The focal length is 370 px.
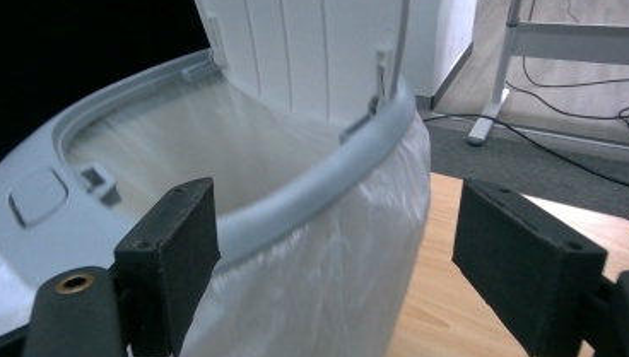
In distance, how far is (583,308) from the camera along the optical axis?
0.211ft

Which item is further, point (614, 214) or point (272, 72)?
point (614, 214)

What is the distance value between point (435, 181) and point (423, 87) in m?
1.435

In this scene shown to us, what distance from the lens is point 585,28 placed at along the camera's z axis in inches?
57.19

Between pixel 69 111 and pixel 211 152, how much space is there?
0.321ft

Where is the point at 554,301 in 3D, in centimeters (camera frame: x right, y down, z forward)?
(4.1, 2.1, 6.5)

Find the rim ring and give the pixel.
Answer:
(318, 188)

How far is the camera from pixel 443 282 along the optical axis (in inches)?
15.18

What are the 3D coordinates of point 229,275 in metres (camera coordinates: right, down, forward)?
(-0.029, 0.033, 0.124)

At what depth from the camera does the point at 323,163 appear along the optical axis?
0.490 feet

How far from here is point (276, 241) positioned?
13.2 centimetres

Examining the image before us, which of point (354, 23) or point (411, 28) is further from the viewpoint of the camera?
point (411, 28)

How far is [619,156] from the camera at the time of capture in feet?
4.689

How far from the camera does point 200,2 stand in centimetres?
25.6

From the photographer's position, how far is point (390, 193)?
158 millimetres

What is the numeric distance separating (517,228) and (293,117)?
191 millimetres

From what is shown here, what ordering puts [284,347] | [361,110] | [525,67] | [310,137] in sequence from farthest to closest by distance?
[525,67], [310,137], [361,110], [284,347]

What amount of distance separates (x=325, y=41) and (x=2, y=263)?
176mm
